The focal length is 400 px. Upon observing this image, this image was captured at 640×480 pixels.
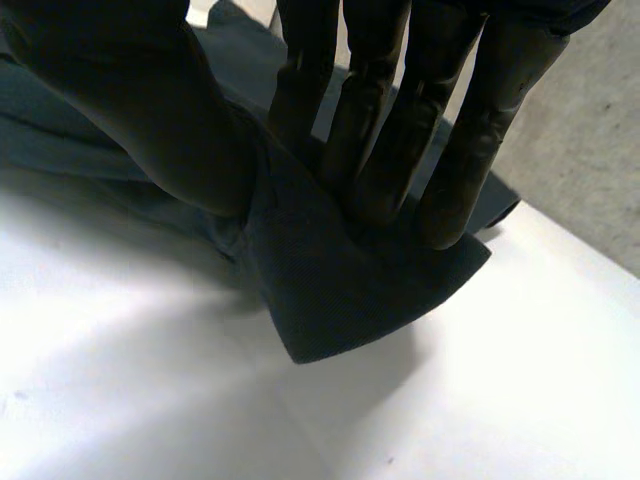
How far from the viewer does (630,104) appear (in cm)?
48.3

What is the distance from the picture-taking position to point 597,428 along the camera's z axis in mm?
203

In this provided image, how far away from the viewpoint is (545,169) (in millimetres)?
555

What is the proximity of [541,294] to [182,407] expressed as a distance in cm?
29.1

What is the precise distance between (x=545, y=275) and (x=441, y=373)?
0.724 ft

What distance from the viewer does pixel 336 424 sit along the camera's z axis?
140 mm

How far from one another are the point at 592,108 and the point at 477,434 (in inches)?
20.32

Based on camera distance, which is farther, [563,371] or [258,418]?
[563,371]

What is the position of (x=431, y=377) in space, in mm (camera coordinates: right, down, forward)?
(53, 65, 180)

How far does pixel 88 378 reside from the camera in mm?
117

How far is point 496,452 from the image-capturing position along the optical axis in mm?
162

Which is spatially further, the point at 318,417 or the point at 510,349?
the point at 510,349

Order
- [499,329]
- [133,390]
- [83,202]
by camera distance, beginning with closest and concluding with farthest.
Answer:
[133,390]
[83,202]
[499,329]

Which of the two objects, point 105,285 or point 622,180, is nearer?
point 105,285

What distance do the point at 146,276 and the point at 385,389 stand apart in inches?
4.23

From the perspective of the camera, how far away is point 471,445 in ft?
0.524

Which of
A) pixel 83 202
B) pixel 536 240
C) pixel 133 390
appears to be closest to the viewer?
pixel 133 390

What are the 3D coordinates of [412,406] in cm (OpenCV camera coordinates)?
(4.0, 7.0, 16.2)

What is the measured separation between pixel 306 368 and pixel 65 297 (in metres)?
0.090

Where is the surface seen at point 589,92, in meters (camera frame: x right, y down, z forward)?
(0.357, -0.188, 0.509)

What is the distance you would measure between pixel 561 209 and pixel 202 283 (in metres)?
0.549

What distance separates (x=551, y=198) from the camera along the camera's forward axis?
21.76 inches

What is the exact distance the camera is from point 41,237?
0.490 ft
